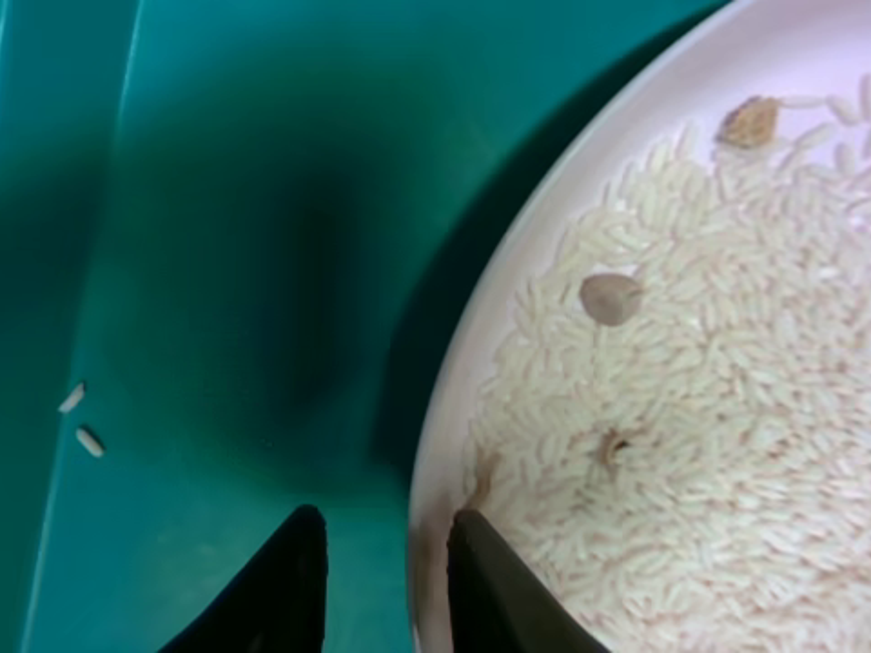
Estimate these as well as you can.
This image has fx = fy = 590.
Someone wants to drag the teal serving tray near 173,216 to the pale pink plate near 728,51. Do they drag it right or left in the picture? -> right
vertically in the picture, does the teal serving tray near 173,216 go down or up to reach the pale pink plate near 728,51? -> up
